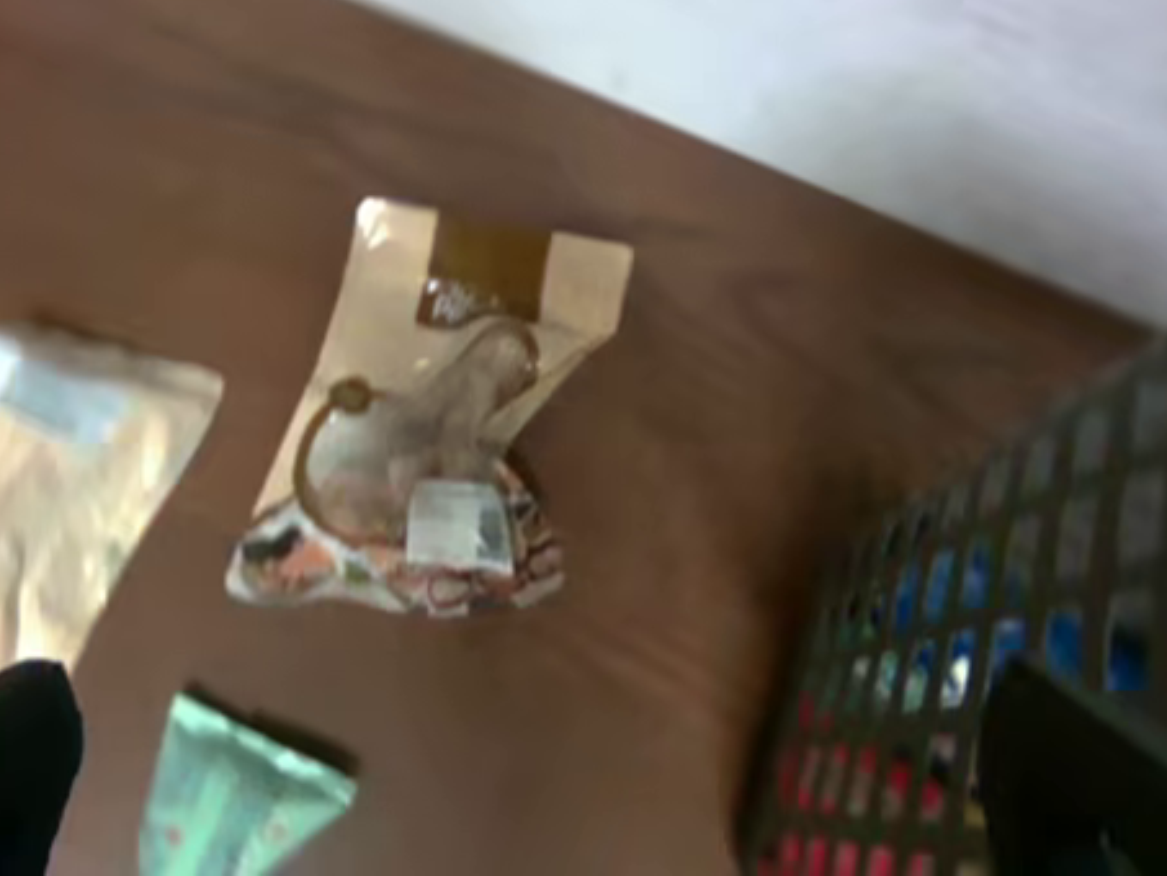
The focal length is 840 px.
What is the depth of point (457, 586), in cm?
37.9
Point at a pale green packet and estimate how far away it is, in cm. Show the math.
Location: (248, 797)
Edge pixels: (152, 782), (325, 825)
Size in pixels = sqrt((325 - 152)^2 + (825 - 782)^2) = 178 px
Real size: about 7.4 cm
Distance from the camera = focal length * real size / size in pixels = 840 * 7.4 / 178 = 34.9 cm
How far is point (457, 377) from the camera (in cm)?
43.1
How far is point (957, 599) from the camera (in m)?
0.287
